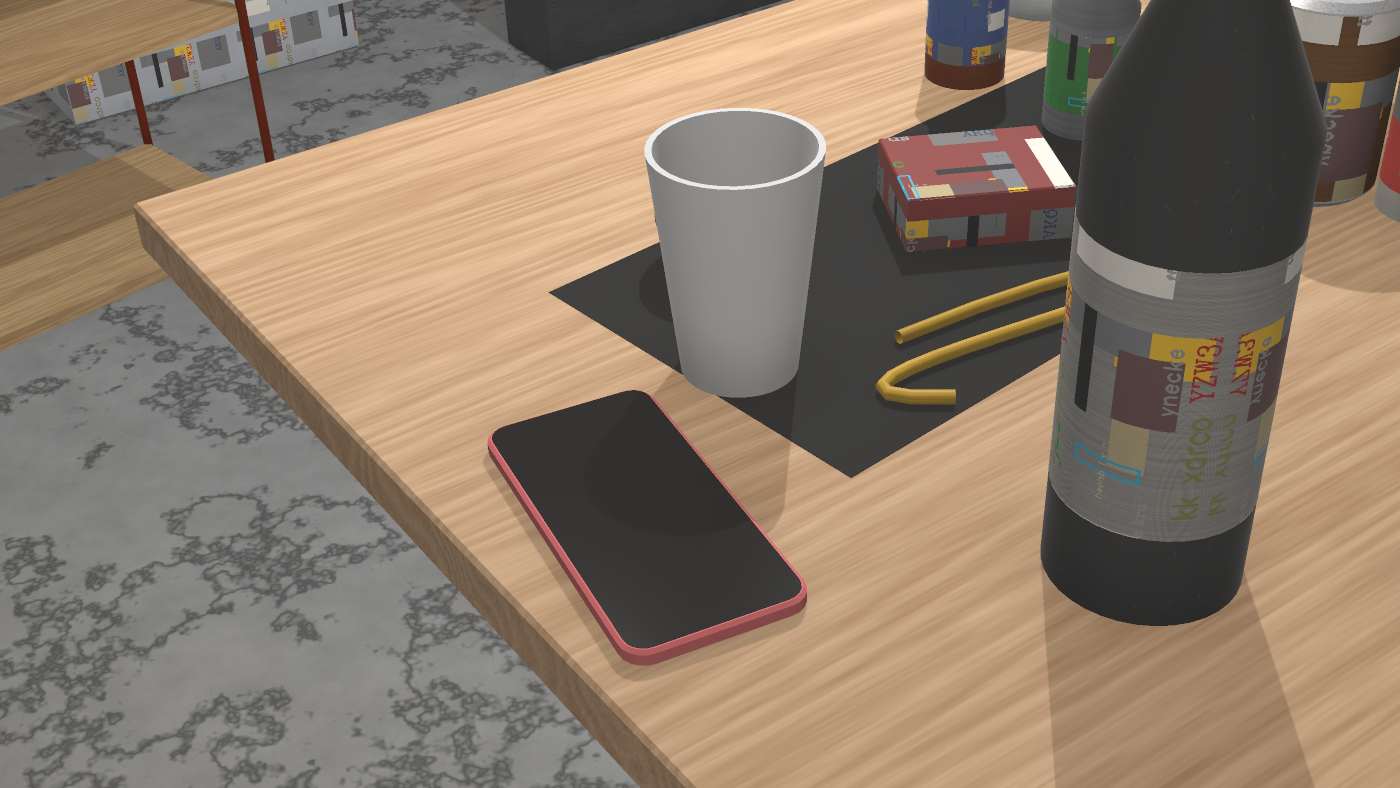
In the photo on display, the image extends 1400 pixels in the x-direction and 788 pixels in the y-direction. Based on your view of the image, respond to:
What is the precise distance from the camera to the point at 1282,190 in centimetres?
54.1

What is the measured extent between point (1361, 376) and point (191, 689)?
1.09 meters

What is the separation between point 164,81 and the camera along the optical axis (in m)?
2.53

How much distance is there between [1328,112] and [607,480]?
1.372ft

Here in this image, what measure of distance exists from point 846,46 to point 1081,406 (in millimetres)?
524

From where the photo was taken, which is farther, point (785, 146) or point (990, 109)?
point (990, 109)

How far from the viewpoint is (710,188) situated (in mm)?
698

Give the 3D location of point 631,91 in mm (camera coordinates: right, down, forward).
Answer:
(-41, -180, 1036)

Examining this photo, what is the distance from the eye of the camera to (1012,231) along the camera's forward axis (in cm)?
86.8

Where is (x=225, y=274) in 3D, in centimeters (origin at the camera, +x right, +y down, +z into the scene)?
(-23.8, -6.0, 87.2)

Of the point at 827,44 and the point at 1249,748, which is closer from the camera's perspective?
the point at 1249,748

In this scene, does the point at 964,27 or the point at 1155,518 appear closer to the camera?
the point at 1155,518

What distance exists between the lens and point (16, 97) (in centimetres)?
189.0

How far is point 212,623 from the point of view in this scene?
1.60 metres

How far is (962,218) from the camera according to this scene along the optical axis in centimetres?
86.0

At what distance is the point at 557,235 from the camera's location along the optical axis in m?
0.89

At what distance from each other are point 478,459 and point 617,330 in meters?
0.11
